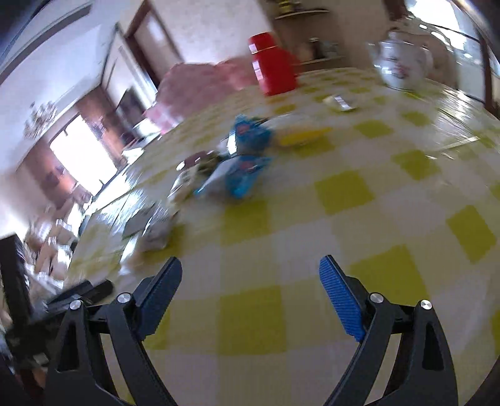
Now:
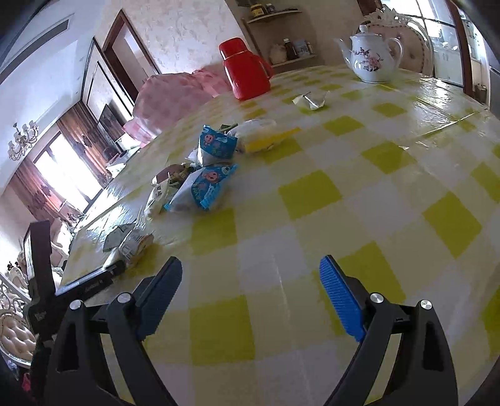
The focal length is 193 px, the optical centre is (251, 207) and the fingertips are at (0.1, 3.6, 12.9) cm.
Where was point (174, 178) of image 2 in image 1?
[202, 166]
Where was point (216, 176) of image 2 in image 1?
[251, 166]
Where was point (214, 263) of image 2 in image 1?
[246, 253]
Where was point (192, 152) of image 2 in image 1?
[222, 141]
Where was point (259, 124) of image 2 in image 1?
[294, 119]
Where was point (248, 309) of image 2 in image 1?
[282, 300]
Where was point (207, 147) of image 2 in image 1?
[241, 137]
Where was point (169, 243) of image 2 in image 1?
[197, 230]
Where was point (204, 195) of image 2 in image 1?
[237, 184]
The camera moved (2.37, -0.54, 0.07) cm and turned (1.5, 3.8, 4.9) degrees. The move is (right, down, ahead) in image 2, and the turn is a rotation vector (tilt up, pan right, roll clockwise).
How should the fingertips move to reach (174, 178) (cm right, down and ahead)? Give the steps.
Same point in image 1: (202, 166)
Lens distortion: too large to triangulate
Estimated depth ≈ 30.7 cm
Right of the camera ≈ -13.0 cm
Down from the camera ≈ -4.8 cm
Offset = (right, down, depth) - fingertips = (-13.0, -4.8, 30.7) - (0.1, 3.6, 12.9) = (-13.1, -8.4, 17.8) cm
Is that point where the fingertips would close? no
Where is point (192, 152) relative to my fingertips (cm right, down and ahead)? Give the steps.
Same point in image 1: (222, 141)
Lens distortion: too large to triangulate
Estimated depth ≈ 32.1 cm
Right of the camera ≈ -10.3 cm
Down from the camera ≈ -9.7 cm
Offset = (right, down, depth) - fingertips = (-10.3, -9.7, 32.1) - (0.1, 3.6, 12.9) = (-10.4, -13.3, 19.2) cm
Is that point where the fingertips would close? no
